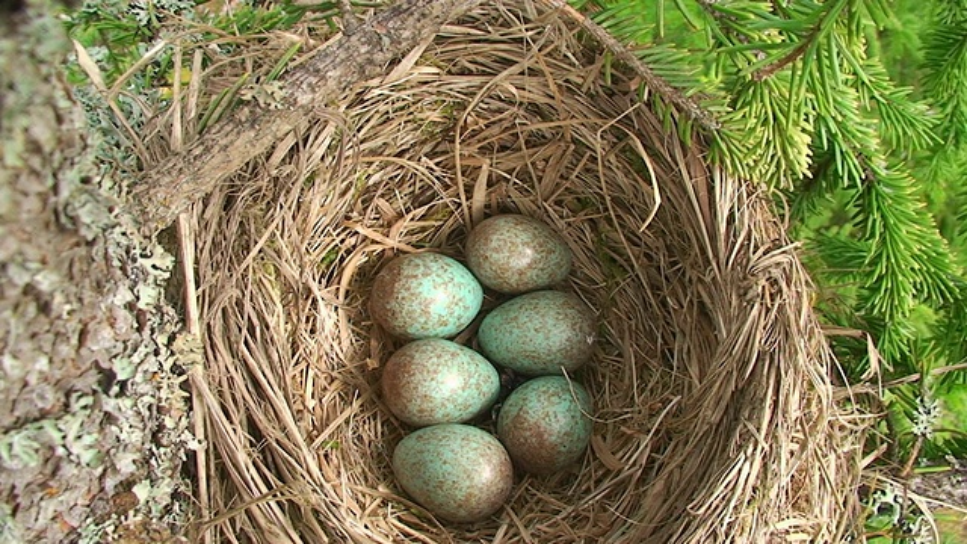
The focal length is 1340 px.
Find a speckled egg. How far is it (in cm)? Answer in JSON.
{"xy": [454, 472], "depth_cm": 31.7}
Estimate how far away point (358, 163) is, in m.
0.33
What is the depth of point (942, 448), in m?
0.32
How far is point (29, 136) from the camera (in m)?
0.23
